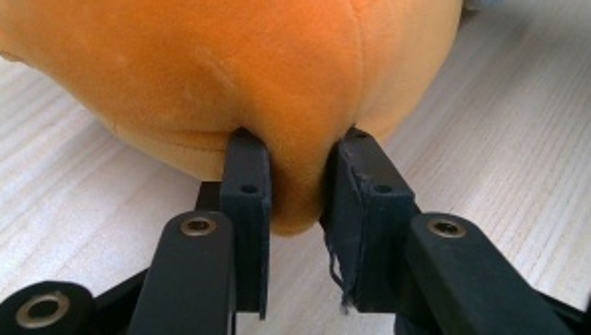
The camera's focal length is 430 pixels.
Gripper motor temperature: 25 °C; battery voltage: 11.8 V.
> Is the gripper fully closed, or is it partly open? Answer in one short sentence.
The gripper is partly open, with part of a soft object between its fingers.
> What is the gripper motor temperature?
The gripper motor temperature is 25 °C.
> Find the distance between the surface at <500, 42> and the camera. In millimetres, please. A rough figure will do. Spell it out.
Two hundred millimetres
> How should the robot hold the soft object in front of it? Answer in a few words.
Gently, without squeezing too hard.
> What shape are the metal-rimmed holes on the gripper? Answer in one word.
Round
